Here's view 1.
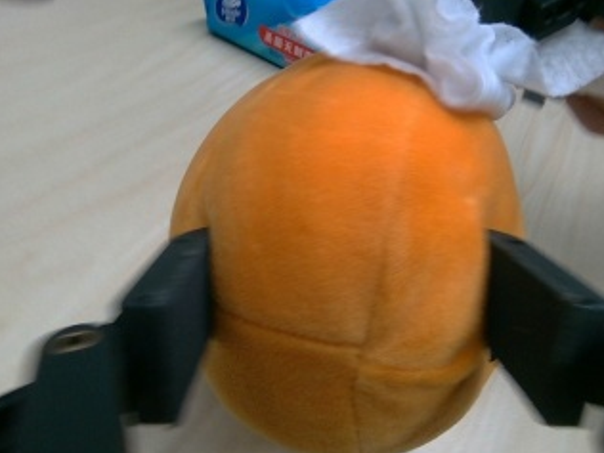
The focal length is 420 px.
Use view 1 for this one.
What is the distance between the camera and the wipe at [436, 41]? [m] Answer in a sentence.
The camera is separated from the wipe at [436, 41] by 0.097 m.
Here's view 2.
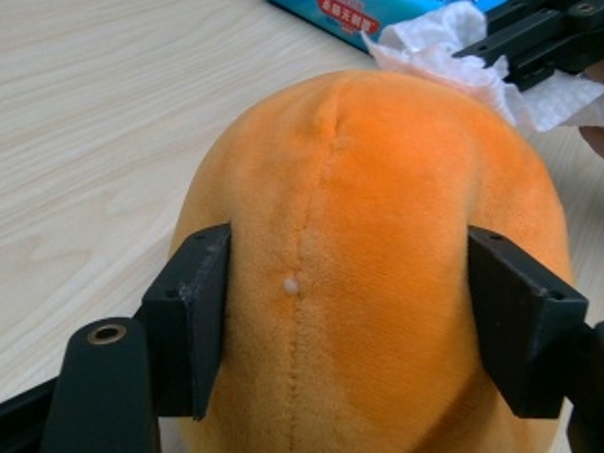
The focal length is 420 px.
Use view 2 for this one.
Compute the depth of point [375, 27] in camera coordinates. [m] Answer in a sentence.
The camera sees point [375, 27] at a depth of 0.321 m.
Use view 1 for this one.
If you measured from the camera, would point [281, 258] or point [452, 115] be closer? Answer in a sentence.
Checking point [281, 258] against point [452, 115], the one with less depth is point [281, 258].
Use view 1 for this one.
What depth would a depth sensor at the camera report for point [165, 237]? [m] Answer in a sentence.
The camera sees point [165, 237] at a depth of 0.207 m.
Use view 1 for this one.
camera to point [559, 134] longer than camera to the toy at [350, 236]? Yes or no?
yes
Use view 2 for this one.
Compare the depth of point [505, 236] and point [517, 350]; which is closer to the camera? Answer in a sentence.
Looking at point [505, 236] and point [517, 350], what sits nearer the lens is point [517, 350].
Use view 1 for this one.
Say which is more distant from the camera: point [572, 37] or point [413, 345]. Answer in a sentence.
Out of point [572, 37] and point [413, 345], the one further from the camera is point [572, 37].
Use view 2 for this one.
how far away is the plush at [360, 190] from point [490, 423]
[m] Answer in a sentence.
Measured in 3D, the distance from point [490, 423] to the plush at [360, 190] is 0.052 m.
